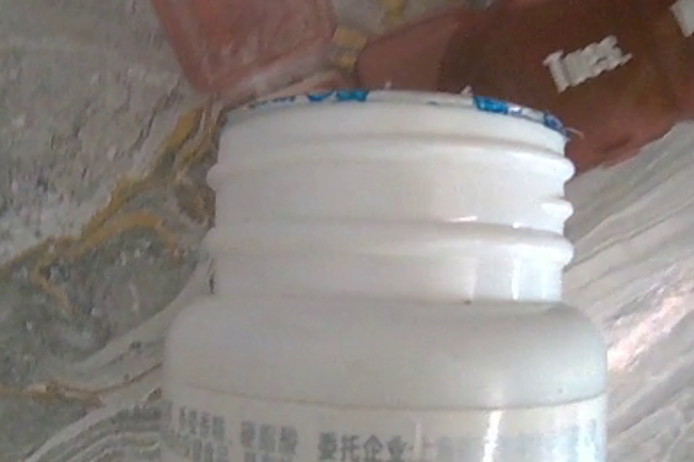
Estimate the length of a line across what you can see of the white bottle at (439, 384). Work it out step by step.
True size ≈ 3.9 cm
Opposite edges: (165, 384), (604, 384)
Size in pixels = 604 - 165 = 439 px
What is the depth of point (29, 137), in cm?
14.2
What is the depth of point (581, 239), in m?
0.161
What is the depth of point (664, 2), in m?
0.136
